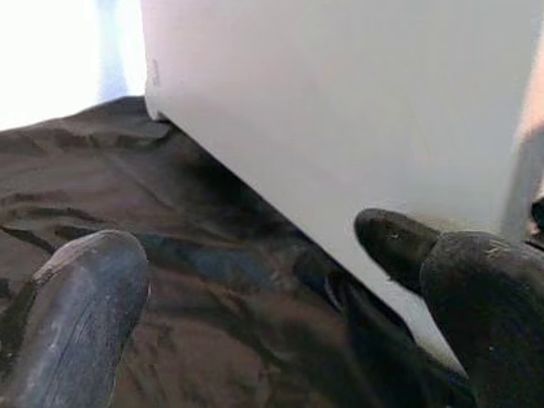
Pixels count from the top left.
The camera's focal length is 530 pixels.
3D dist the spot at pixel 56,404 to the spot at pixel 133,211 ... 36.2 centimetres
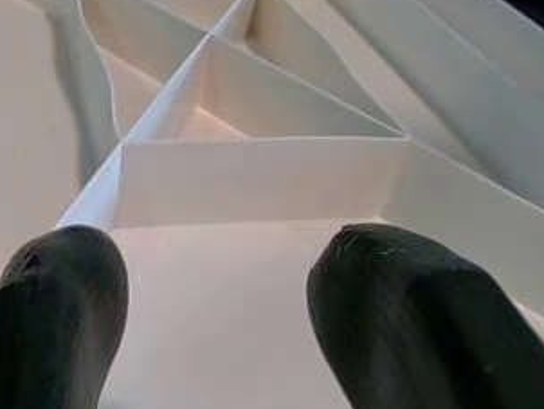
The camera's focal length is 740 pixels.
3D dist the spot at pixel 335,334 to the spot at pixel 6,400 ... 5.0 centimetres
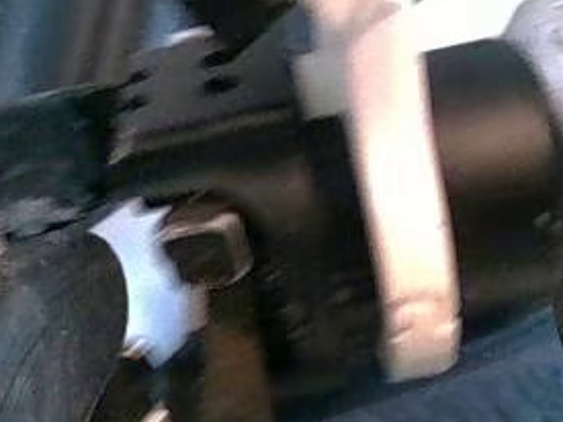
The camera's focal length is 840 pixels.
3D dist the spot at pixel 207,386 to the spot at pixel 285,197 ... 3.2 centimetres
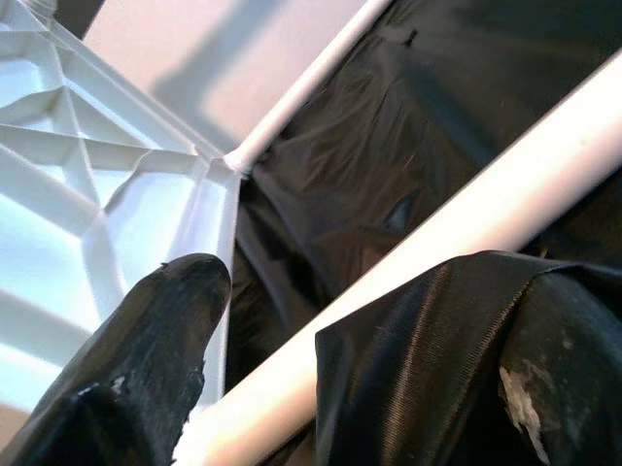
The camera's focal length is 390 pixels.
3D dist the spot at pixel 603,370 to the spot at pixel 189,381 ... 7.3 centimetres
